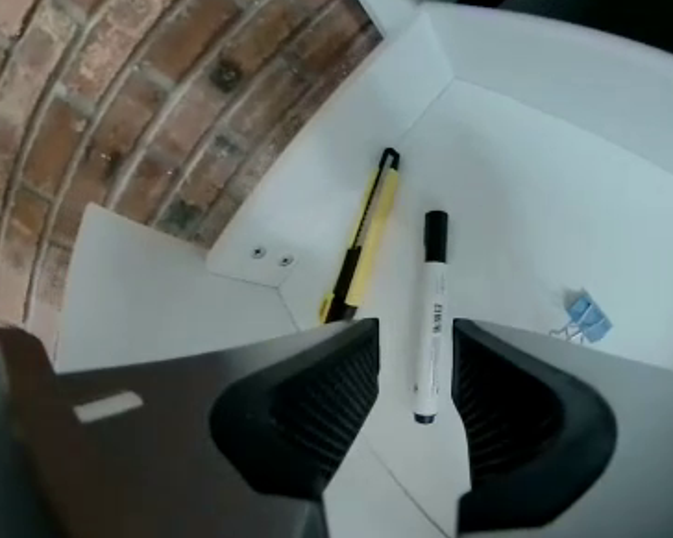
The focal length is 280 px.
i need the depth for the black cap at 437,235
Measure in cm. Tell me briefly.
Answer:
Roughly 19.4 cm.
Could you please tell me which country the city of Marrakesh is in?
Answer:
Morocco
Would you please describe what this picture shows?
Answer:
A gripper with two black fingers is positioned over a white surface holding a marker, a yellow and black utility knife and a blue binder clip, with a brick surface at the upper left.
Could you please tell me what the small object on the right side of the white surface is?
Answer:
It is a small blue binder clip.
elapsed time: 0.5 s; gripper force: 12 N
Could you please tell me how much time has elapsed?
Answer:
The elapsed time is 0.5 s.
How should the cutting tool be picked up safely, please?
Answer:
By the handle, with the blade retracted.
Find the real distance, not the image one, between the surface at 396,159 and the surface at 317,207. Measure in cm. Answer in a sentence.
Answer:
I get 8.3 cm.
